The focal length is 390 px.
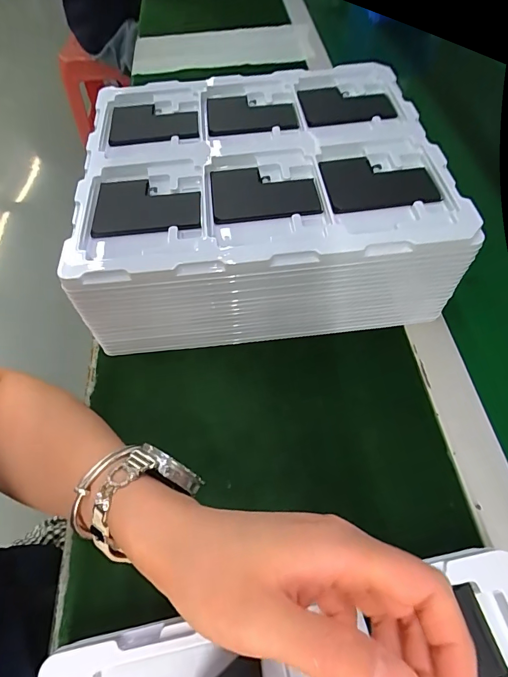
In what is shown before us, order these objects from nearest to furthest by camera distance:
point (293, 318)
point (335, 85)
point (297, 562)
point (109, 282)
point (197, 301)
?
point (297, 562) < point (109, 282) < point (197, 301) < point (293, 318) < point (335, 85)

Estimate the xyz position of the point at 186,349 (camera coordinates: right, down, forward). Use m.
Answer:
(-0.064, 0.010, 0.374)

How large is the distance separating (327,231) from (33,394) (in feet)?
0.838

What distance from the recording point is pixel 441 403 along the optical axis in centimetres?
33.4

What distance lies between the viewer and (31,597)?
0.287 m

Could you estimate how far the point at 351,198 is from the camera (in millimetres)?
332

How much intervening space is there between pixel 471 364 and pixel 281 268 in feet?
1.452

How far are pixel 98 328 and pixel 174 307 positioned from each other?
7.1 cm

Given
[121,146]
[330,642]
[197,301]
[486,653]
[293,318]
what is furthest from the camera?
[121,146]

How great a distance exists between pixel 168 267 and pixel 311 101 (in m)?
0.279

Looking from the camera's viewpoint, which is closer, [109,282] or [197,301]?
[109,282]

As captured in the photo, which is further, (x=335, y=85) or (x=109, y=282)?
(x=335, y=85)

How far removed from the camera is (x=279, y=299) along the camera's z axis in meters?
0.328

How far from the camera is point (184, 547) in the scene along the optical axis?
176mm

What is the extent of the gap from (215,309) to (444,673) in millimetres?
258

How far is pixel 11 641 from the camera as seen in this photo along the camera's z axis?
0.801 feet

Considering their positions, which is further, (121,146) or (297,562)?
(121,146)

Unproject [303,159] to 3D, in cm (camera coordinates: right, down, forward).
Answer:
(4.5, -16.1, 35.6)

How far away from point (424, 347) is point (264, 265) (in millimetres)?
176

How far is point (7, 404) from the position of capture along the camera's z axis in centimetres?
29.1

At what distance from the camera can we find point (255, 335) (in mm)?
368

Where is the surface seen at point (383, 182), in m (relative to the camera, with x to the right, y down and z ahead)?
(0.113, -0.136, 0.343)

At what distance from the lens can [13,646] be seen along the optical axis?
243mm
